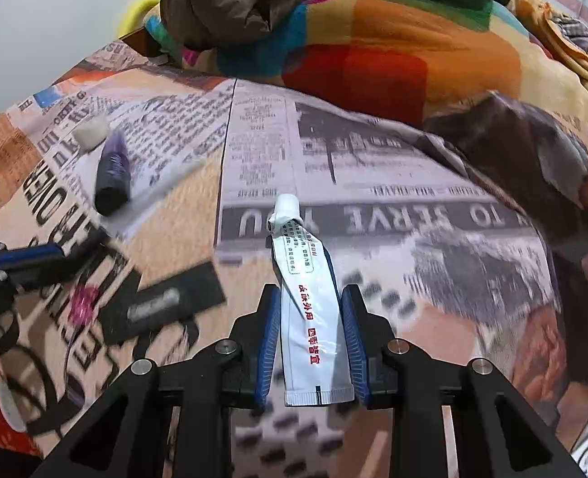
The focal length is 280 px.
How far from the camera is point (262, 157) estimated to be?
0.593ft

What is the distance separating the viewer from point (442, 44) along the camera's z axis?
200 mm

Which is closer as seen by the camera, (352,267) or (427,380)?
(427,380)

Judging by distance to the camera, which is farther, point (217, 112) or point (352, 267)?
point (217, 112)

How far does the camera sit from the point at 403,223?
5.88 inches

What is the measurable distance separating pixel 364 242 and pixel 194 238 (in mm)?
93

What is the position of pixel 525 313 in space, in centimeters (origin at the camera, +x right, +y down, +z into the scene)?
(13.2, 4.5, 11.5)

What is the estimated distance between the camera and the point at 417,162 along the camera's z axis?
17.5 centimetres

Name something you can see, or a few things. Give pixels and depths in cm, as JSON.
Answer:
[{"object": "flattened white tube", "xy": [302, 289], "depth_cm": 12.6}]

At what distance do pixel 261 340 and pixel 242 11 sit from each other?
281mm

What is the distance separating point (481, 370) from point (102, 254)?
0.199 m

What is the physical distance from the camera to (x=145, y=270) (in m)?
0.142

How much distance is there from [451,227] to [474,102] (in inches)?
5.53

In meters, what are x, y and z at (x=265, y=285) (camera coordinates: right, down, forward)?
(-0.012, 0.020, 0.118)

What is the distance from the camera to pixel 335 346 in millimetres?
117

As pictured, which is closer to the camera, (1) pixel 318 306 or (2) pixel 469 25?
(1) pixel 318 306

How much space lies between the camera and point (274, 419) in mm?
102

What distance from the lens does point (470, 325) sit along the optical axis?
0.116 meters
